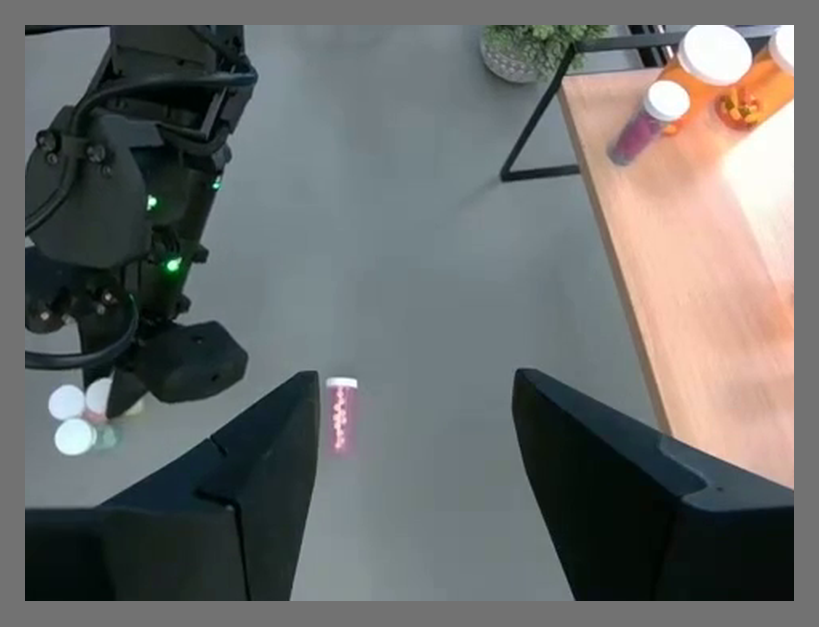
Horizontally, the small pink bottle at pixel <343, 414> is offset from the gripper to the left.
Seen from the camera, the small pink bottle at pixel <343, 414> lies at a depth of 0.456 metres.
